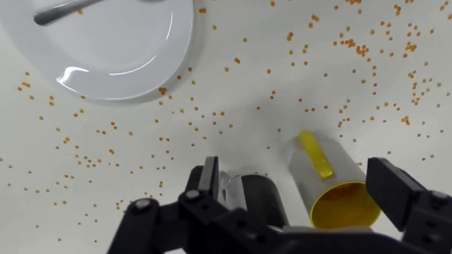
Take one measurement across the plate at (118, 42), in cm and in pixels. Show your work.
Physical span ≈ 17.9 cm
Edges: (15, 45), (190, 45)
Apparent span = 190 − 15 = 175 px
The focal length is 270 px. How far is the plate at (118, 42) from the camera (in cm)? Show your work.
Depth = focal length × physical span ÷ apparent span = 270 × 17.9 ÷ 175 = 27.6 cm
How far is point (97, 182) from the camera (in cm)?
37.6
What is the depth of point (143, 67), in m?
0.30
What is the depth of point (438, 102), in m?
0.35
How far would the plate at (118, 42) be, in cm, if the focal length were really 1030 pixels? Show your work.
Depth = focal length × physical span ÷ apparent span = 1030 × 17.9 ÷ 175 = 105.4 cm
